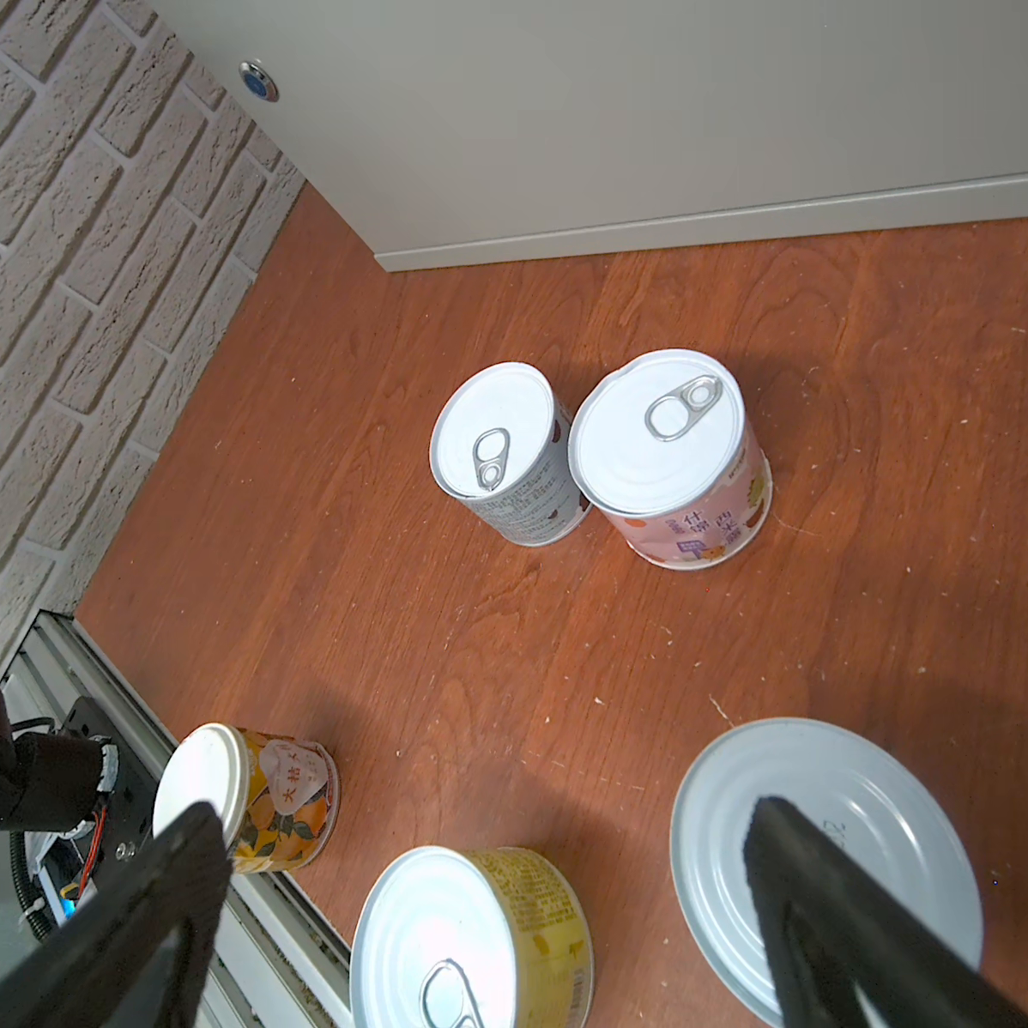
Prompt: Looking at the pink can seen at (668, 462), how wide is it?
Response: 6.5 cm

Prompt: What's the biggest dimension of the pink can seen at (668, 462)?
Response: 9.3 cm

Prompt: Work out which of the yellow can seen at (474, 941) and the dark-labelled can seen at (503, 423) is closer to the camera.
Response: the yellow can

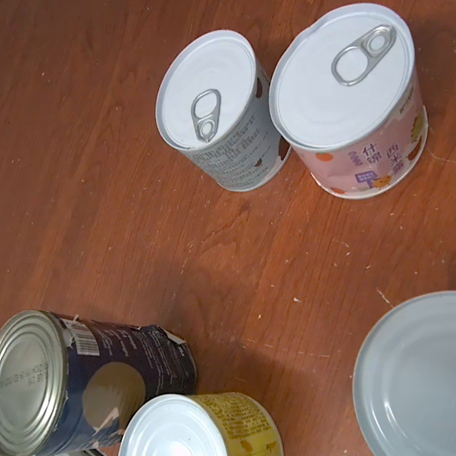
Prompt: Looking at the broad white-lidded can seen at (346, 96), how wide is it?
Response: 7.4 cm

Prompt: Work out which of the small white-lidded can seen at (213, 94) and the broad white-lidded can seen at (346, 96) is closer to the camera.
Response: the broad white-lidded can

